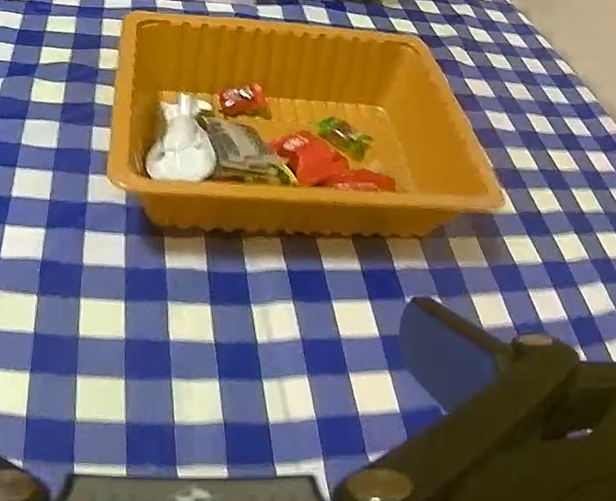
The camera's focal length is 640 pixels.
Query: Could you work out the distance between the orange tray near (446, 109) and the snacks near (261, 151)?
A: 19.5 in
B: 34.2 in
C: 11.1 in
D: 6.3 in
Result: D: 6.3 in
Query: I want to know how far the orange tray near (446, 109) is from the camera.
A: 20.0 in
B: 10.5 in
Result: A: 20.0 in
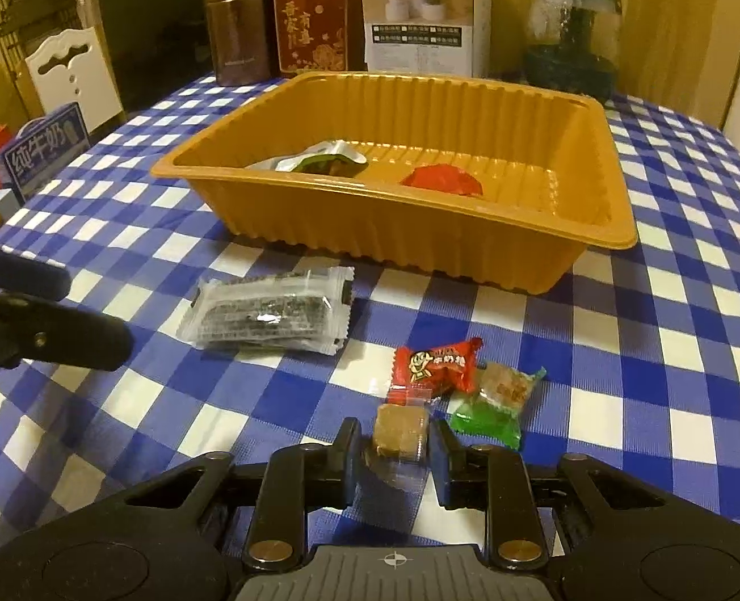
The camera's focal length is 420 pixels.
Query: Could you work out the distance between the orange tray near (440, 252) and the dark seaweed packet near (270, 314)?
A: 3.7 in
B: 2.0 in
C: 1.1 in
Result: A: 3.7 in
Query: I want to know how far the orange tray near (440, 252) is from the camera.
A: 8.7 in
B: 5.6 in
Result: A: 8.7 in
